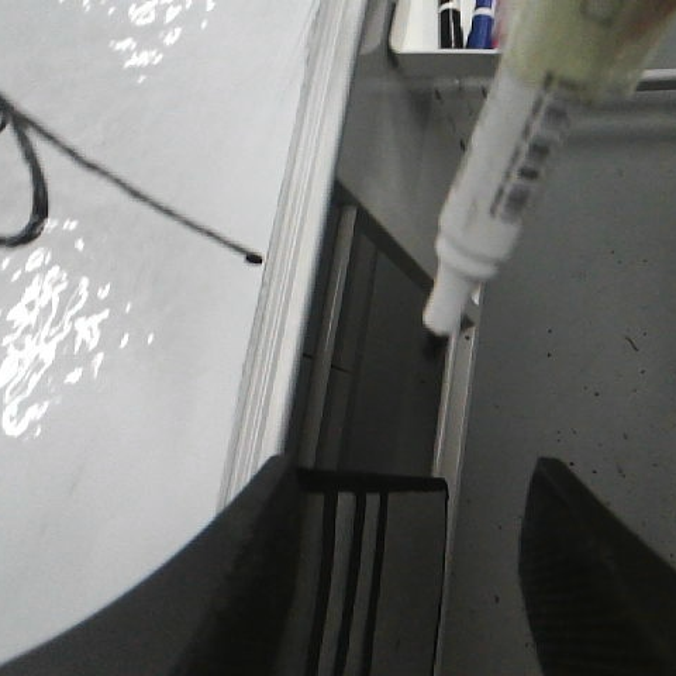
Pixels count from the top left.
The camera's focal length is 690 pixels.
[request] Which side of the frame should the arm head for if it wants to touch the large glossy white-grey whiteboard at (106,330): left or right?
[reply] left
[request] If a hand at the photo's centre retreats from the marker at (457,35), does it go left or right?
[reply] left
